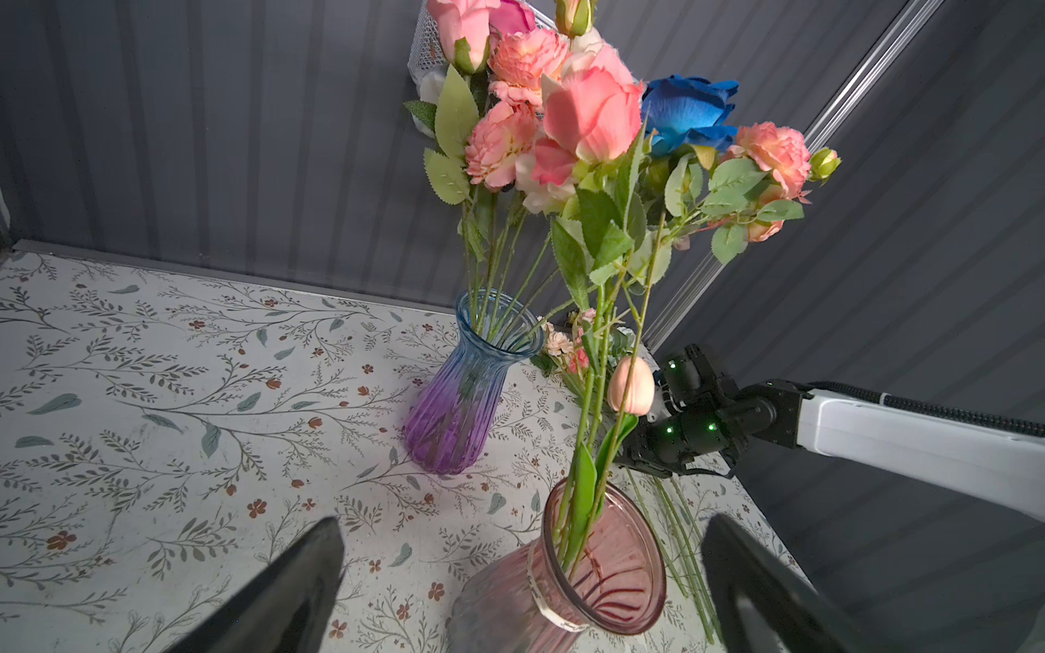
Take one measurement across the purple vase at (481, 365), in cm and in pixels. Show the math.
Real span ~ 22.2 cm
Edge pixels: (438, 472), (510, 297)
Span in the image = sqrt((510 - 438)**2 + (472 - 297)**2) = 189 px
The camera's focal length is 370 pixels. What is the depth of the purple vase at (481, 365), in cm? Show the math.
Depth = focal length * real span / span in the image = 370 * 22.2 / 189 = 43.5 cm
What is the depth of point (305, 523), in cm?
37.5
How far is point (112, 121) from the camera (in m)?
0.432
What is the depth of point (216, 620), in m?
0.063
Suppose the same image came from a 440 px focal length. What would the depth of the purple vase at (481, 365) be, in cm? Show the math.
Depth = focal length * real span / span in the image = 440 * 22.2 / 189 = 51.7 cm
